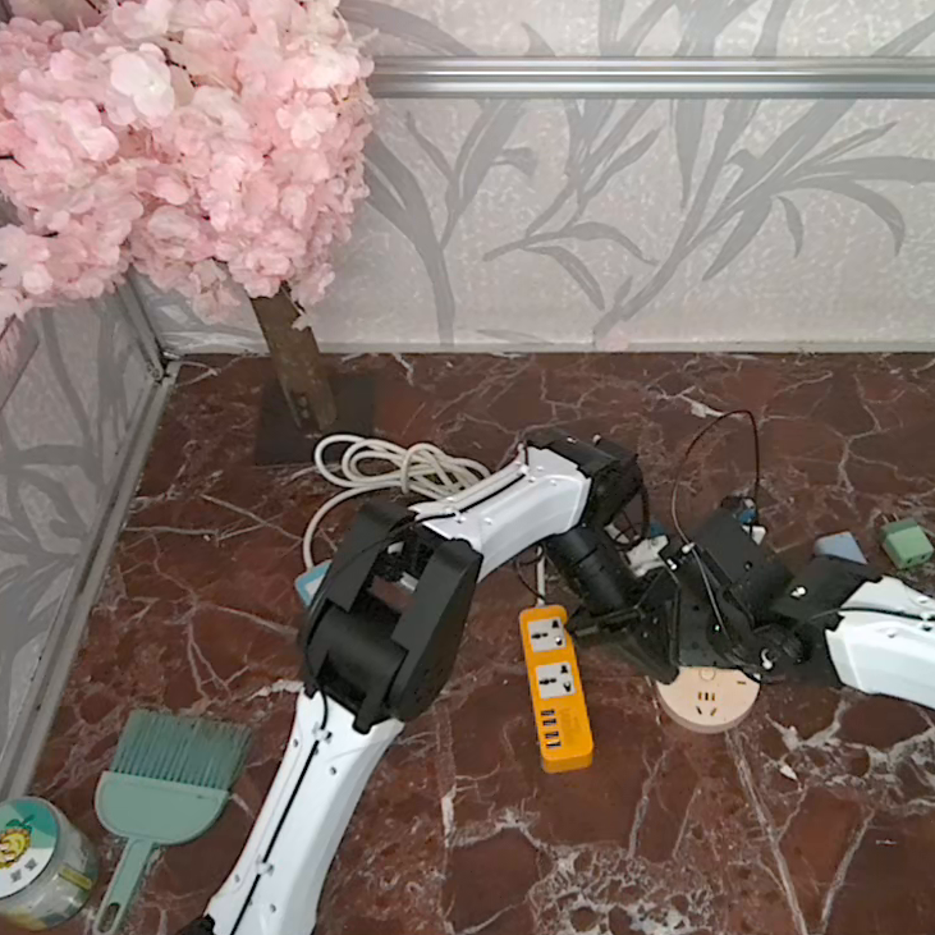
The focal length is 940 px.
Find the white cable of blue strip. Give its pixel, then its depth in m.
(360, 464), 1.098 m
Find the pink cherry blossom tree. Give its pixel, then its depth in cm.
(166, 96), 59.0 cm
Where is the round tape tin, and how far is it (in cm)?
(30, 862), 75.2 cm
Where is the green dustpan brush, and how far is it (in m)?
(170, 778), 0.875 m
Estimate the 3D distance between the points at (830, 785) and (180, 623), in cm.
67.2
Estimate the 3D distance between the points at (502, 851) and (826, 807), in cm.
30.0
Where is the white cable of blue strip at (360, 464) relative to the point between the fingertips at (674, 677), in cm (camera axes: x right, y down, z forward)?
-34.4, -19.7, 19.5
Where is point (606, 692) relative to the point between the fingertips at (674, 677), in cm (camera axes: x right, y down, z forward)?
-6.3, 2.3, 3.1
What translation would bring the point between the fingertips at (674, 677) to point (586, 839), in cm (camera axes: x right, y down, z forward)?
-8.6, 13.0, -5.8
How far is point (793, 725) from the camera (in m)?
0.914
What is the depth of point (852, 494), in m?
1.089
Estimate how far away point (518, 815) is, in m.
0.860
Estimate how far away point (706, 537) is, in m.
0.690
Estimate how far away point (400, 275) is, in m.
1.183
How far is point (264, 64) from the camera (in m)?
0.651
